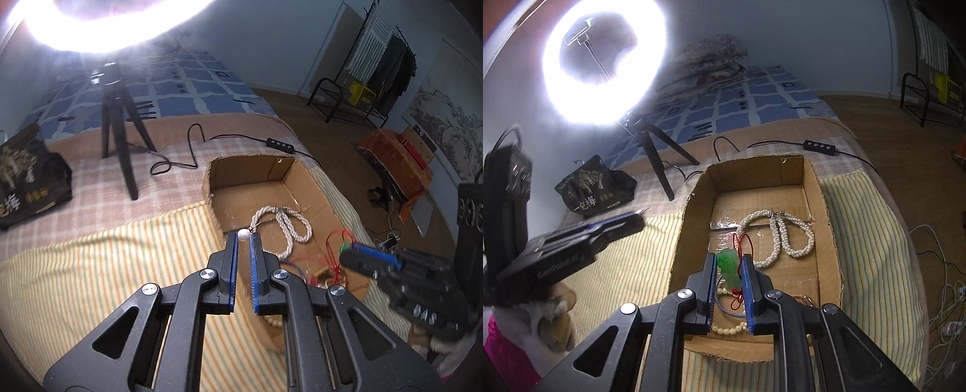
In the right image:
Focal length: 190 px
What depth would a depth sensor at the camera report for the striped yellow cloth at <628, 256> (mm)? 314mm
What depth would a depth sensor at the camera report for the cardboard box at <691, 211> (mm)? 258mm
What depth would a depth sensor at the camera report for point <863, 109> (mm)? 970mm
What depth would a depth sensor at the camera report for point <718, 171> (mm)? 299mm
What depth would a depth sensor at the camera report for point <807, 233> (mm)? 234mm
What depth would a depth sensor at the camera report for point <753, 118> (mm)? 523mm
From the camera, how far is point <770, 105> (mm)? 567mm
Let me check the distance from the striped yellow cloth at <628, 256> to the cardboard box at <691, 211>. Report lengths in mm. 173mm
